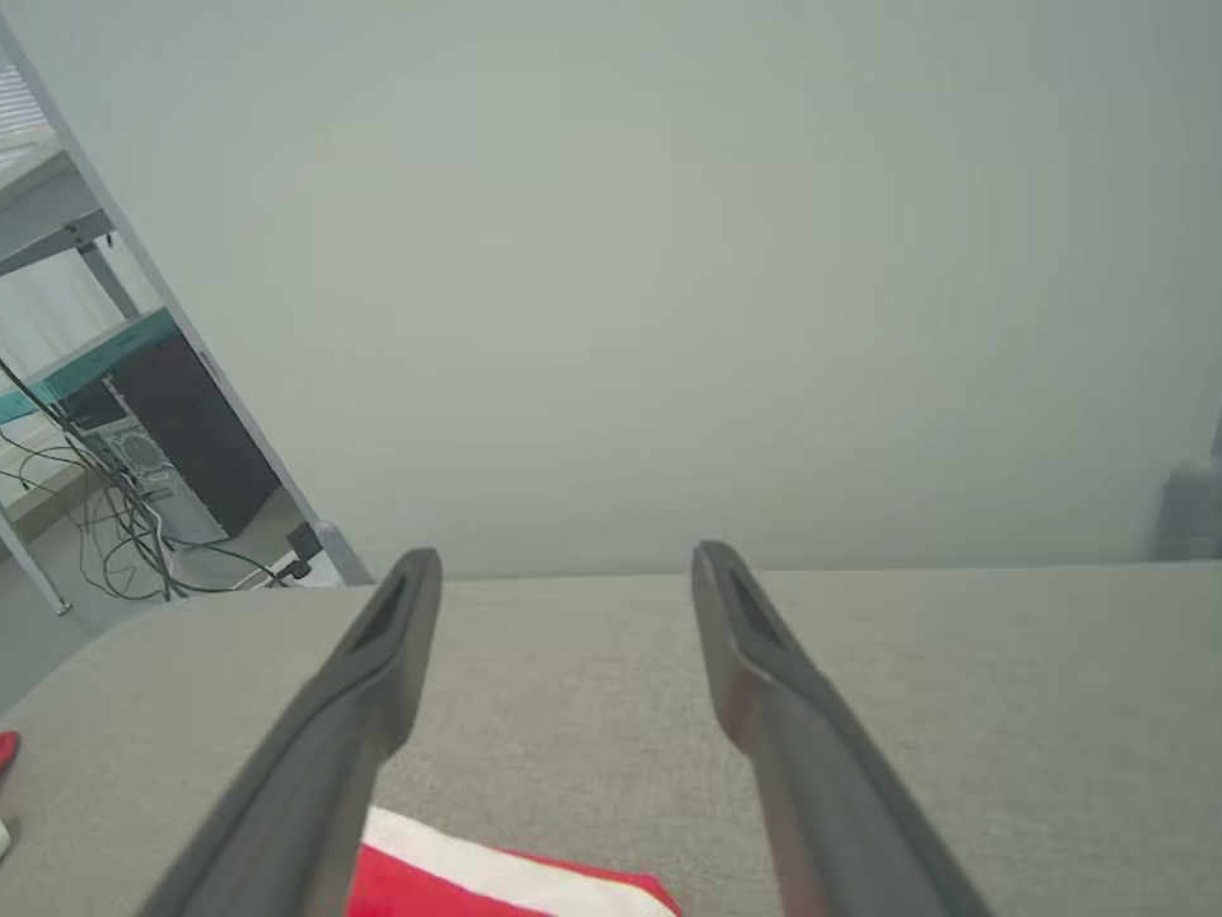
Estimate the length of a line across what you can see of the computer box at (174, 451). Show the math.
Real size: about 44.3 cm
Edges: (116, 363), (232, 537)
Size in the image = sqrt((232 - 116)^2 + (537 - 363)^2) = 209 px
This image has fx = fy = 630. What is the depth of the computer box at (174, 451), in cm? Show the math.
Distance = focal length * real size / size in the image = 630 * 44.3 / 209 = 133.5 cm
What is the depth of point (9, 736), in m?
0.43
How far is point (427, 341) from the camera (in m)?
0.63
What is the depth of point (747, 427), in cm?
58.2
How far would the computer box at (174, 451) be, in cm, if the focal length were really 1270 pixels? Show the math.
Distance = focal length * real size / size in the image = 1270 * 44.3 / 209 = 269.2 cm
